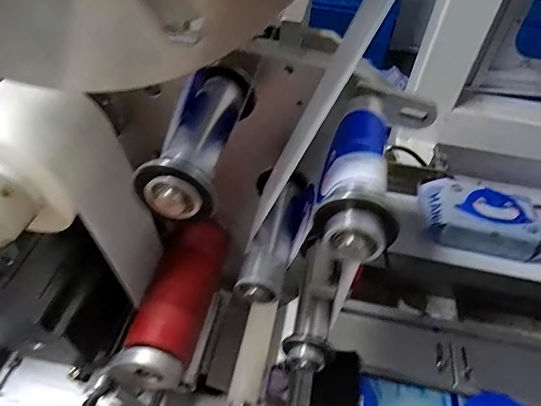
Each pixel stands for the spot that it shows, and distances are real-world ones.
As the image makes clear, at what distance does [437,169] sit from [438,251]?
0.168 metres

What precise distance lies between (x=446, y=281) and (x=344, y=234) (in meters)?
0.590

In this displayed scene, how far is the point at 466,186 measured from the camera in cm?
73.1

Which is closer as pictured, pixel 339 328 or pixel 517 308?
pixel 339 328

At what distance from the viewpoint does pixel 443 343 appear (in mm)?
560

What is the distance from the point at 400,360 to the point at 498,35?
728 millimetres

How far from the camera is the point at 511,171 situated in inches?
45.82

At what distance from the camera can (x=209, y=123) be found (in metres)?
0.251

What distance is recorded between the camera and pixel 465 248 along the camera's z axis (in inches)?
27.35

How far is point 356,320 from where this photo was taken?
602 mm

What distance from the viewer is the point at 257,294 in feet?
0.874

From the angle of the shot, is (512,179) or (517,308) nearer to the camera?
(517,308)

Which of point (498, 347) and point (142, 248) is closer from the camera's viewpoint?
point (142, 248)

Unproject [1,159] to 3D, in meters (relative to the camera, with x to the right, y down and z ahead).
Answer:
(-0.169, -0.028, 0.263)

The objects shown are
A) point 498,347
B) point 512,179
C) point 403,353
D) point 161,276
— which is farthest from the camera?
point 512,179

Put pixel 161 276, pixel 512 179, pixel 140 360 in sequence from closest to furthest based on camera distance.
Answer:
pixel 140 360 → pixel 161 276 → pixel 512 179

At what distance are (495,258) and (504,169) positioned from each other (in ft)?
1.871

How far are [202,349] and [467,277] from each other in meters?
0.481

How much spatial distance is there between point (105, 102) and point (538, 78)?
981 mm

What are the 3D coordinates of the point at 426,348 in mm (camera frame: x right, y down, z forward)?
(207, 193, 559)

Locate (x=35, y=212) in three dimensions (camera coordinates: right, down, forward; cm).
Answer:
(-15.7, 0.6, 27.9)

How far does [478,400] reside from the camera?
516 mm

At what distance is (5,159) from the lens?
0.864 feet
